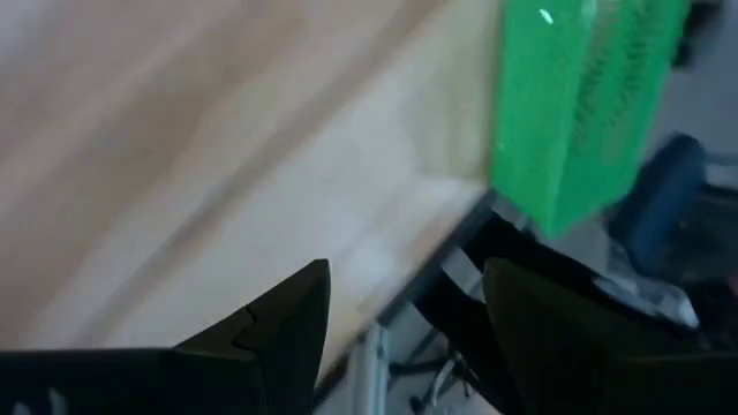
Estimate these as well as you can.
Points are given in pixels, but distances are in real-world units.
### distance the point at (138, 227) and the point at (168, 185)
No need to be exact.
~2 centimeters

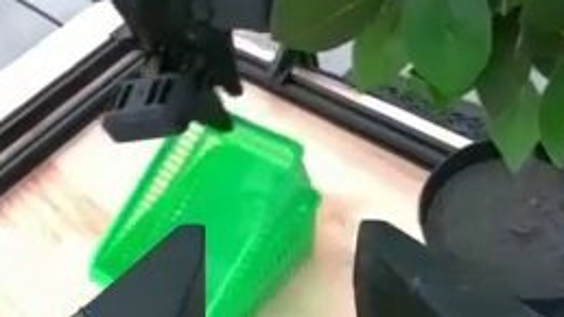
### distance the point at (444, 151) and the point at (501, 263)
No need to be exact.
~17 centimeters

